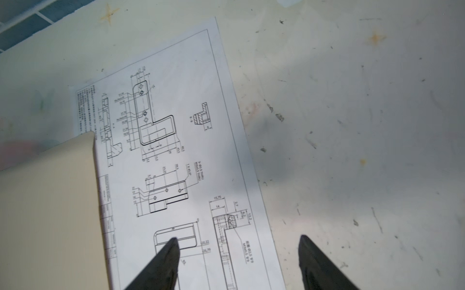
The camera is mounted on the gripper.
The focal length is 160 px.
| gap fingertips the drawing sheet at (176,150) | 0.11 m. |
